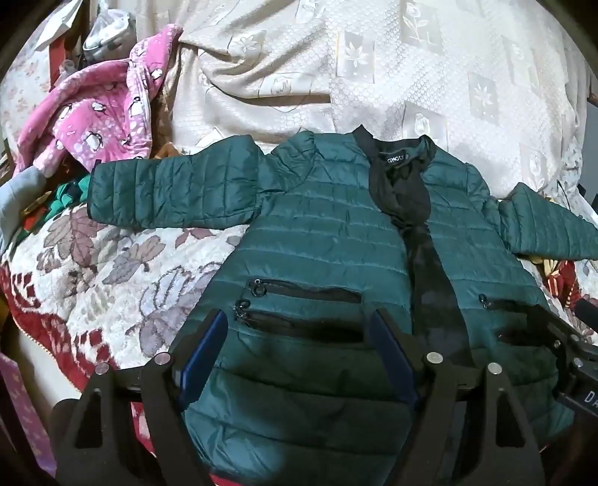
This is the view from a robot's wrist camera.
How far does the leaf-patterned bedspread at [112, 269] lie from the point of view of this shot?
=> 299 mm
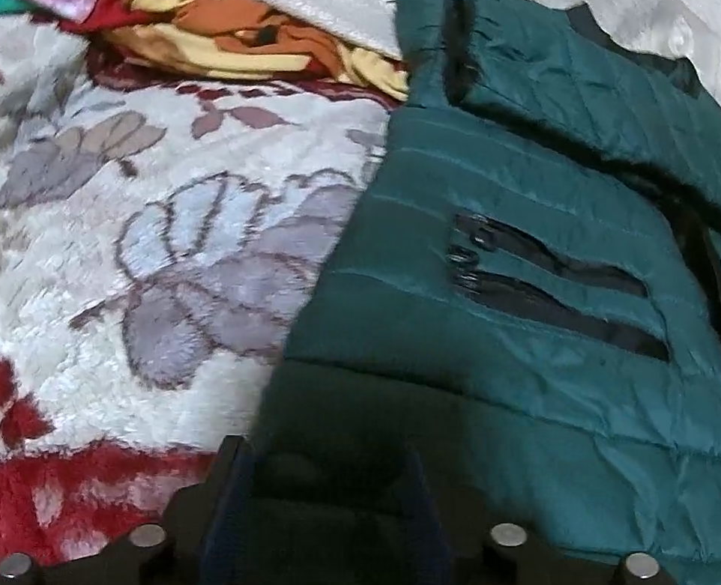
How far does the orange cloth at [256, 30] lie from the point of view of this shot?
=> 354 mm
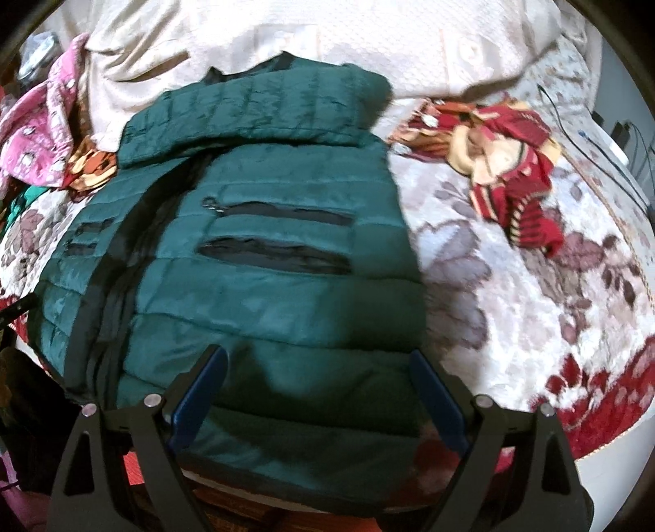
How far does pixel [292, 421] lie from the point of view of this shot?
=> 113 mm
